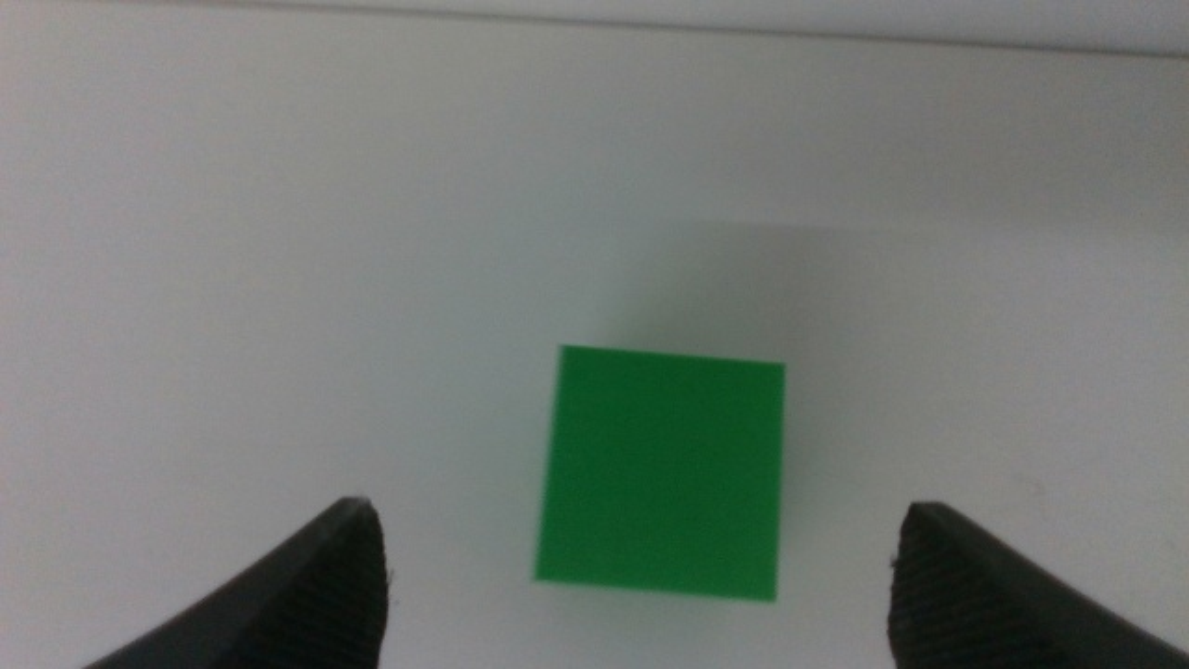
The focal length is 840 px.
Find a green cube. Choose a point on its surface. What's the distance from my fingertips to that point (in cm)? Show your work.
Where the fingertips would meet: pixel (634, 565), depth ≈ 11.9 cm
Green cube: pixel (664, 472), depth ≈ 17.8 cm
Forward = object depth − fingertip depth = 17.8 − 11.9 = 5.9 cm
Right of the fingertips ≈ 1.0 cm
Down from the fingertips ≈ -0.4 cm
Distance = √(forward² + right² + down²) = √(5.9² + 1.0² + (-0.4)²) = 6.0 cm
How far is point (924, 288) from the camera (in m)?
0.239
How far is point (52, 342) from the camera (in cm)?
23.4
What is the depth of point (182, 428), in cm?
22.7
